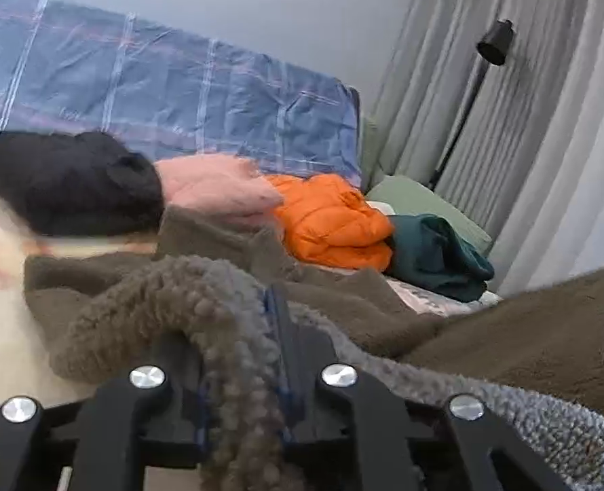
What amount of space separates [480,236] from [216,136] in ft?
3.171

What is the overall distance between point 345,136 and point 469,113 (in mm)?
560

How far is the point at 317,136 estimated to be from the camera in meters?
1.549

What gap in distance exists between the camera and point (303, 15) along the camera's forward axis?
1.525 metres

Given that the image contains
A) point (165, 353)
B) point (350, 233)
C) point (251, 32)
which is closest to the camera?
point (165, 353)

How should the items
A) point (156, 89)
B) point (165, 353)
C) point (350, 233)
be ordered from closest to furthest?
point (165, 353)
point (350, 233)
point (156, 89)

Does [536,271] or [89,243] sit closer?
[89,243]

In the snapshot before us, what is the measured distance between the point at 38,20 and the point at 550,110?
1.819 m

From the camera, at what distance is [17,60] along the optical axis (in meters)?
0.964

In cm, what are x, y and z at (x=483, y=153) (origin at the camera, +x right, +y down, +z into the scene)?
(73.9, -33.9, 155.0)

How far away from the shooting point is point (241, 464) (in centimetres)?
7.6

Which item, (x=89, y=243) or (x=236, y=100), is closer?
(x=89, y=243)

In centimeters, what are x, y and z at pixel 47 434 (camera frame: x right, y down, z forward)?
(-4.7, 3.9, 6.4)

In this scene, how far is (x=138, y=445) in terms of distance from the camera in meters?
0.064

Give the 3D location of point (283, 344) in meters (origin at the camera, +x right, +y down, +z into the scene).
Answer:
(-0.004, 0.023, 0.094)

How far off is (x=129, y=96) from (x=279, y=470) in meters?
1.320

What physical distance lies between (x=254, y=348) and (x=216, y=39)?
155.2 cm

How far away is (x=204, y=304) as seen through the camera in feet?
0.327

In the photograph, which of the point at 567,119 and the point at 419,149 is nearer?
the point at 567,119

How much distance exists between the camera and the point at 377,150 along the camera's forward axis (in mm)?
1815

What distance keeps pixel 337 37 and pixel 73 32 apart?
1.078 meters

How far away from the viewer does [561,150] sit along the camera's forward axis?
128.7 cm

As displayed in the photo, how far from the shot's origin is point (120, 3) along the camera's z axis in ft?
3.882
